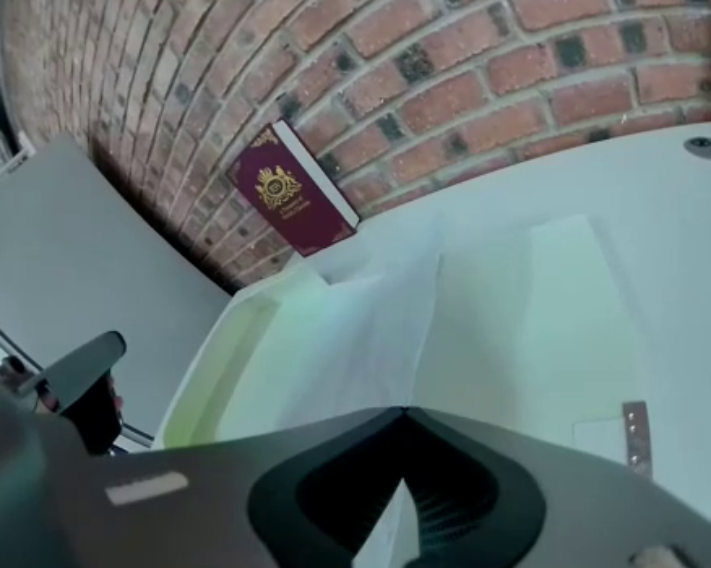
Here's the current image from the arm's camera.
Where along the depth axis is pixel (586,94), counting from the camera (meters)? Return JSON. -> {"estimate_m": 0.159}
Say the depth of the folder at (232,348). (Unit: meters) Return JSON. -> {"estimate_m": 0.434}
Pixel (469,124) to the folder at (232,348), how far (meters)? Return JSON. -> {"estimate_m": 0.517}
Let me know the depth of pixel (469,124). (Unit: meters) Return JSON. -> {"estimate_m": 0.256}
Tell me the depth offset from pixel (620,205) to pixel (372,68). (Unit: meters) Return JSON. -> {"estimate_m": 0.119}
depth of pixel (542,145)
(Unit: meters) Return JSON. -> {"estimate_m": 0.230}
How far is pixel (197,198) from me, looking through this camera (meters)? Return JSON. -> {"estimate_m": 0.578}
